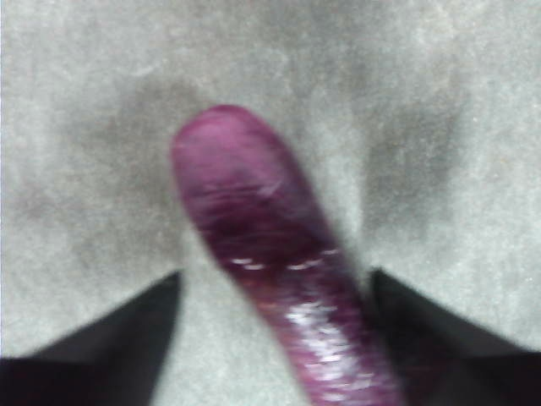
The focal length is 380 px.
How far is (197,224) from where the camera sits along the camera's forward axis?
0.393 ft

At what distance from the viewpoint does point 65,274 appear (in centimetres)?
14.5

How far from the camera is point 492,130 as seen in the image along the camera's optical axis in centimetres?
15.3

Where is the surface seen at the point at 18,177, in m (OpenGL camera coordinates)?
(-0.093, 0.010, -0.139)

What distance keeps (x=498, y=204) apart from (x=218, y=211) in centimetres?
11.5

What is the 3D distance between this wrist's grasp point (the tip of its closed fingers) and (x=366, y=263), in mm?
43

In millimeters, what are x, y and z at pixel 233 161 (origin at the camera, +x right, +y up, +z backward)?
(-13, 13, -114)

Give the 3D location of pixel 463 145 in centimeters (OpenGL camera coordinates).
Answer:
(7.4, 2.3, -15.2)

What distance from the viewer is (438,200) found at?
0.155 m

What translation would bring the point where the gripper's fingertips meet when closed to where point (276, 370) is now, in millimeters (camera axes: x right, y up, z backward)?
(0, -41, -25)

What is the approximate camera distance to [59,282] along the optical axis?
5.72 inches

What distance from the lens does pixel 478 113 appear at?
5.95 inches

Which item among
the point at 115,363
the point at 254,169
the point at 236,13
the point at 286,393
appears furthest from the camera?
the point at 286,393

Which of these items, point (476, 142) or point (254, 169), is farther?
point (476, 142)

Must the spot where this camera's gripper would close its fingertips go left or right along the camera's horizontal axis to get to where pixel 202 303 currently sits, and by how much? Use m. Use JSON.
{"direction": "left", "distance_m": 0.029}

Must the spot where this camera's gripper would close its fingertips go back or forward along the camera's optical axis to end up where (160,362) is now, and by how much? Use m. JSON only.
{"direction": "back", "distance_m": 0.025}

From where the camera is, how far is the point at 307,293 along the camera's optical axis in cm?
12.0

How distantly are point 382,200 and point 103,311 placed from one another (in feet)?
0.383

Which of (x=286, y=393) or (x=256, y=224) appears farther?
(x=286, y=393)

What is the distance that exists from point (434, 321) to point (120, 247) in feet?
0.365

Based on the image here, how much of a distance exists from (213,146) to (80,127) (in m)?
0.058

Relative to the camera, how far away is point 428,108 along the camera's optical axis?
149 millimetres

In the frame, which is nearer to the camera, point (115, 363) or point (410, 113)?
point (115, 363)

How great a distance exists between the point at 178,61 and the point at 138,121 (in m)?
0.026

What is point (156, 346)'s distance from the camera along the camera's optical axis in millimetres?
104

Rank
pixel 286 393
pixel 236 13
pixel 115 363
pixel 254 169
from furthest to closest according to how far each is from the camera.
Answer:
pixel 286 393
pixel 236 13
pixel 254 169
pixel 115 363

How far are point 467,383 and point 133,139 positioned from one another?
4.95 inches
